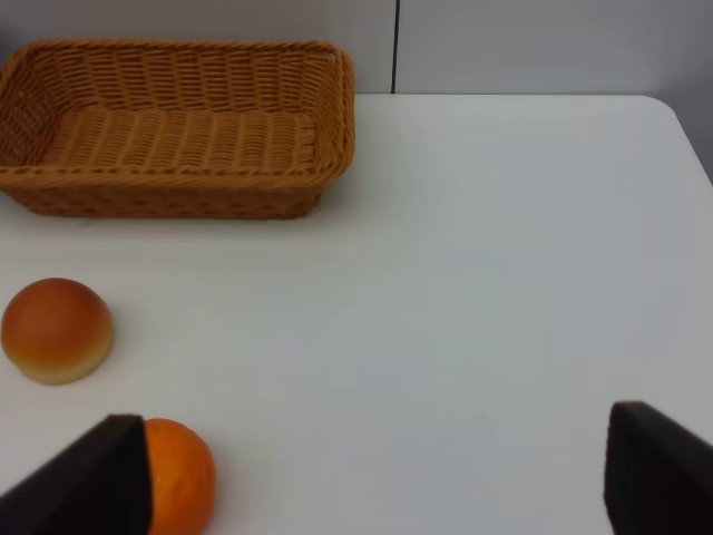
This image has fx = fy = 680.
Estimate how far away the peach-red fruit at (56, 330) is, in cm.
42.4
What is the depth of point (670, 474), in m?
0.097
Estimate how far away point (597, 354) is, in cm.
47.5
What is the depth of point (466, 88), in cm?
70.3
